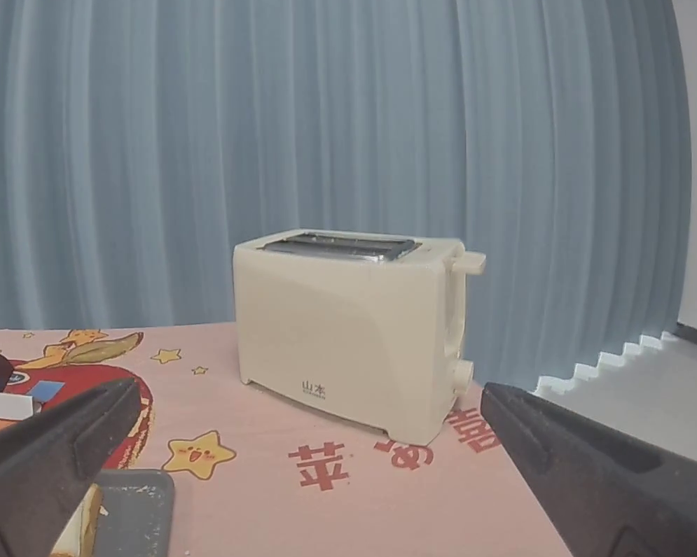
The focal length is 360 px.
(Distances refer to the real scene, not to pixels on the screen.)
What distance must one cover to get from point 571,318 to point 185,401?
160.3cm

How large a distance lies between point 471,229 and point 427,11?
0.737 m

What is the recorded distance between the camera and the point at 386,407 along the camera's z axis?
1.021 ft

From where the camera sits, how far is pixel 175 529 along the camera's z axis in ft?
0.711

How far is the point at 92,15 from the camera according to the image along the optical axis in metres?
0.691

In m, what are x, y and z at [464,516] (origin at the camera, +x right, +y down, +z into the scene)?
(0.083, 0.170, 0.238)

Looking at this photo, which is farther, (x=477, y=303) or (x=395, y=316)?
(x=477, y=303)

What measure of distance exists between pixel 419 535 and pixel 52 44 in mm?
1306

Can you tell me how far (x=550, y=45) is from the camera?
1.105 meters

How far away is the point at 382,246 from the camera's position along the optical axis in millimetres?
347

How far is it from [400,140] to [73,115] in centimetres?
97.6

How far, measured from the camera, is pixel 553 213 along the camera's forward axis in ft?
4.263

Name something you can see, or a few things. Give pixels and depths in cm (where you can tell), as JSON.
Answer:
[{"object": "toaster", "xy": [347, 322], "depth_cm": 30.8}, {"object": "bread", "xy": [78, 528]}]

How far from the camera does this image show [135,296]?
0.975 metres

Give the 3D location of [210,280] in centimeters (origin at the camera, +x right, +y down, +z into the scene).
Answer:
(-39.3, 1.5, 100.7)

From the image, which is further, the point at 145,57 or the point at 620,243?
the point at 620,243

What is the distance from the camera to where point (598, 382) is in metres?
1.567

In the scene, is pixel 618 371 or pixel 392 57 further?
pixel 618 371
